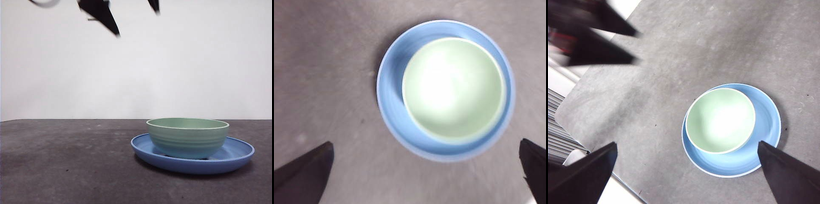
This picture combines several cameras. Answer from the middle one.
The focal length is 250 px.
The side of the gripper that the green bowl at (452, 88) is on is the right.
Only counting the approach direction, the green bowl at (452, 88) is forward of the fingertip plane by 24.6 cm.
